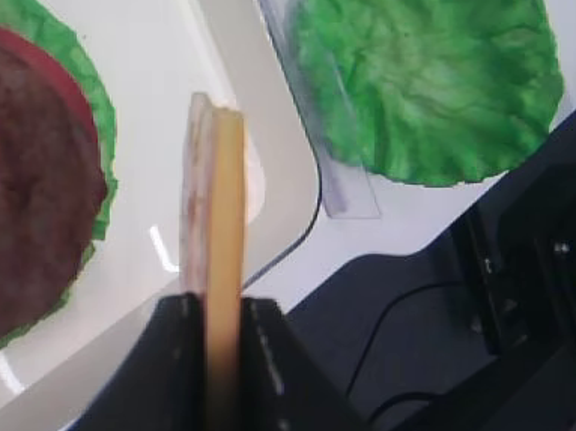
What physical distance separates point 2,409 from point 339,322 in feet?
4.06

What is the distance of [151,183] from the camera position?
0.918 feet

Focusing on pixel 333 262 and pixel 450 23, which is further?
pixel 333 262

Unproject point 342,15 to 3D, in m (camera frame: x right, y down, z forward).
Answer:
(0.024, -0.087, 0.319)

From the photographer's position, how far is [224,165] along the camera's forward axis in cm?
9.7

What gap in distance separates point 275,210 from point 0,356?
4.85 inches

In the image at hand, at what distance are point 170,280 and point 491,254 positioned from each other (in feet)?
4.47

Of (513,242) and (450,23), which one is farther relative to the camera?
(513,242)

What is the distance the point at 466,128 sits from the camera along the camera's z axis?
31.6 cm

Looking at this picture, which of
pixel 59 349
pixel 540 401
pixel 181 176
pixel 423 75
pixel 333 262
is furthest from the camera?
pixel 540 401

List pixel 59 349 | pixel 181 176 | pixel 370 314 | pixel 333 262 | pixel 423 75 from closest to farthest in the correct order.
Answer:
pixel 59 349, pixel 181 176, pixel 423 75, pixel 333 262, pixel 370 314

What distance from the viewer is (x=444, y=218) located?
1.337 feet

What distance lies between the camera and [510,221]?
481mm

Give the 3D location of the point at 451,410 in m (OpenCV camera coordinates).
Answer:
(0.099, 0.119, 0.479)

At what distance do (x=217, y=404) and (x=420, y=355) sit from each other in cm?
154.1

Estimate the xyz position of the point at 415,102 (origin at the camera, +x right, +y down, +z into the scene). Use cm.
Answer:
(5.5, -4.9, 32.1)

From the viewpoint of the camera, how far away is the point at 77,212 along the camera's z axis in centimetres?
20.9

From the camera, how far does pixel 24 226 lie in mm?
198

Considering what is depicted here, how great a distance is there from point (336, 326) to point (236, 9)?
121.0cm

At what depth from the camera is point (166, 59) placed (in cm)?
28.2

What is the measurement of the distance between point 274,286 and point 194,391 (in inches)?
9.02

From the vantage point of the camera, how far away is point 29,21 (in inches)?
8.60

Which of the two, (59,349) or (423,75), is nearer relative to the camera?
(59,349)
